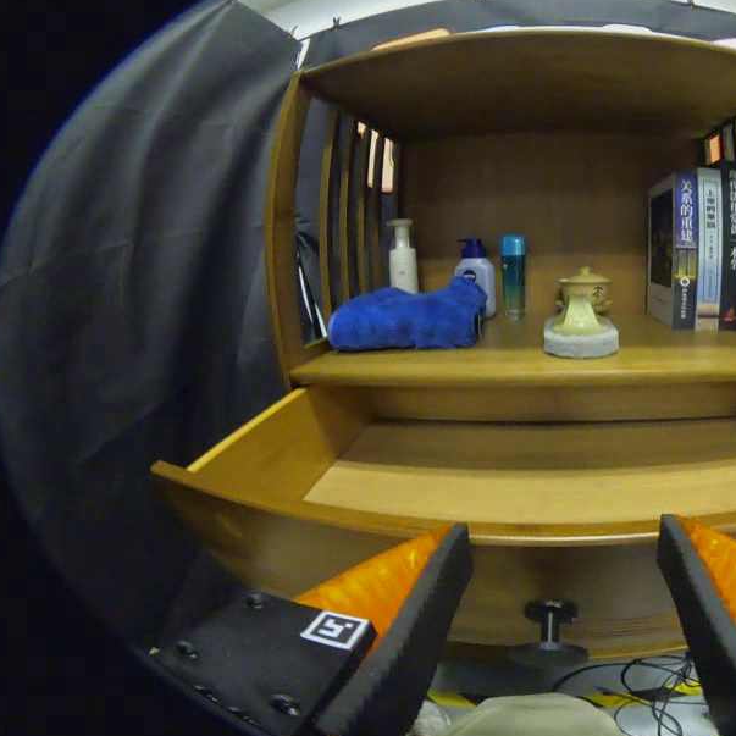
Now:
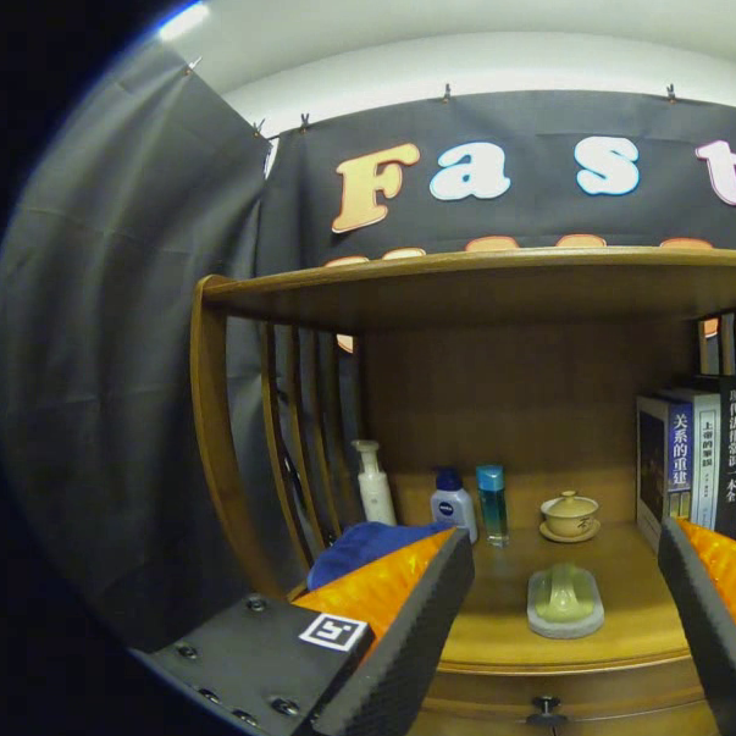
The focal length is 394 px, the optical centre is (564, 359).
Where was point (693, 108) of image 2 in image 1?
[712, 13]
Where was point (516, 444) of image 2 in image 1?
[538, 231]
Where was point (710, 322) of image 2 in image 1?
[714, 138]
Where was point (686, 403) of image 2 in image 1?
[691, 172]
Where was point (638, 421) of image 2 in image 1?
[649, 210]
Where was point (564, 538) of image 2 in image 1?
hidden
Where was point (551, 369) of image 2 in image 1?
[573, 167]
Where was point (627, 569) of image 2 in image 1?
[639, 330]
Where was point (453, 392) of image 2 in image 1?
[484, 186]
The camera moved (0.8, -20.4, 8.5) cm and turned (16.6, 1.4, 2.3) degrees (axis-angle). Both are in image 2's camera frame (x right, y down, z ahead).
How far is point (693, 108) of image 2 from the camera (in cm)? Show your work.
Same point in image 1: (712, 13)
Lens distortion: too large to triangulate
Depth: about 112.5 cm
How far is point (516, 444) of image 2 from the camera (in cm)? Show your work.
Same point in image 1: (538, 231)
Lens distortion: too large to triangulate
Depth: about 58.5 cm
